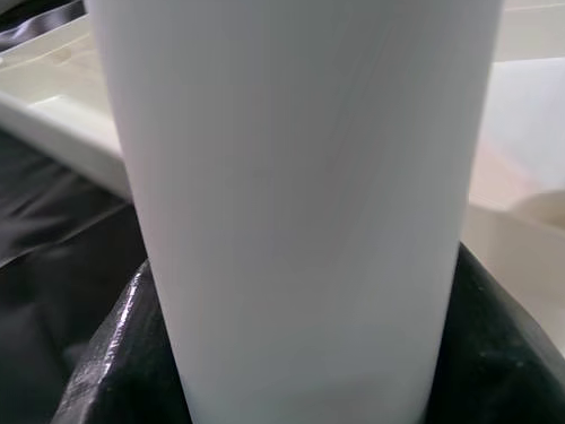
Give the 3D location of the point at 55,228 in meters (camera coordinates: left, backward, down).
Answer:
(0.132, -0.259, 0.010)

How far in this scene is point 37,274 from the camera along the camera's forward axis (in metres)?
0.23

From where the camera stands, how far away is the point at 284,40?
4.4 cm

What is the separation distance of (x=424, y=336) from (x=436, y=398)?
0.45 inches

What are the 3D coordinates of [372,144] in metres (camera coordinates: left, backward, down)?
(-0.010, -0.051, -0.007)

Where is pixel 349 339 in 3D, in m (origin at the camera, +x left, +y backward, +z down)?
(-0.008, -0.054, 0.015)

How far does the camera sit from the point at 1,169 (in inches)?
12.40

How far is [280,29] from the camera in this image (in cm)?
4.4

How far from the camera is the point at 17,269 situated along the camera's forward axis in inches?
9.33

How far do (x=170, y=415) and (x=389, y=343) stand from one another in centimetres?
3.0

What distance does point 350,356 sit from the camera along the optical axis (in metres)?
0.06

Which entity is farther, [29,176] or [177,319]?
[29,176]

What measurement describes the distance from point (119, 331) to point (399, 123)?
0.04 metres

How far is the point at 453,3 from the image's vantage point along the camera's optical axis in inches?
1.88

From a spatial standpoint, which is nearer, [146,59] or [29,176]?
[146,59]

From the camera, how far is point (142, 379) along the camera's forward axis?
2.21 inches

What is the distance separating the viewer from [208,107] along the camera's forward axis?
0.159ft

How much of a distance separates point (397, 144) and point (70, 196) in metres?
0.28

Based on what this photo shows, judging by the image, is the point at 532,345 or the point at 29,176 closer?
the point at 532,345

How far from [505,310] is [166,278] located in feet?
0.14
